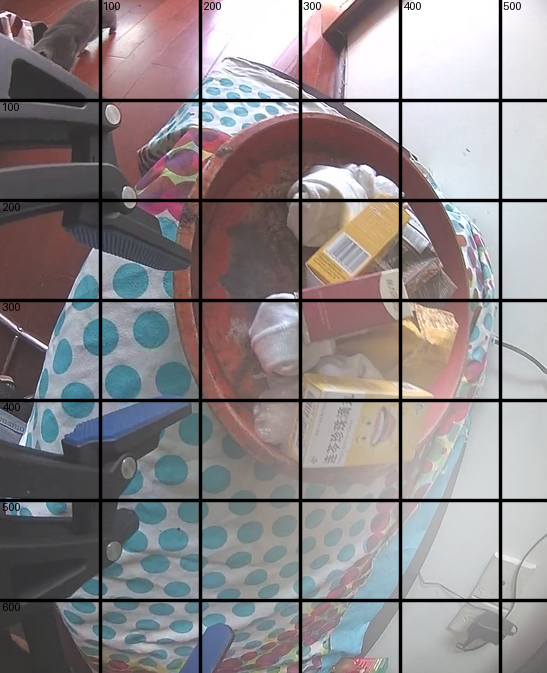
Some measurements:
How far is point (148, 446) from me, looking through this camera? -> around 8.6 centimetres
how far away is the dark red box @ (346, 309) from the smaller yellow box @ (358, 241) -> around 6.2 centimetres
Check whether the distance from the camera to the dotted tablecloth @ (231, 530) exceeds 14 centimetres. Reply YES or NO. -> YES
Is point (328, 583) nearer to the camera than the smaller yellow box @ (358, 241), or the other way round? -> the smaller yellow box @ (358, 241)
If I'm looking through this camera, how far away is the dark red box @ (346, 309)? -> around 15.3 centimetres
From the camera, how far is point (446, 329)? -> around 21.6 centimetres
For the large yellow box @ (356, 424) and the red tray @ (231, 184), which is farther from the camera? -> the red tray
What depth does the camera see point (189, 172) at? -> around 19.2 centimetres
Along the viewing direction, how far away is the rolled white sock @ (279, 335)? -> around 18.1 centimetres
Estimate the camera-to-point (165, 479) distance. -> around 18.5 centimetres
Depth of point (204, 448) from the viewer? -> around 19.9 centimetres
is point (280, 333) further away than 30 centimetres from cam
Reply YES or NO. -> NO
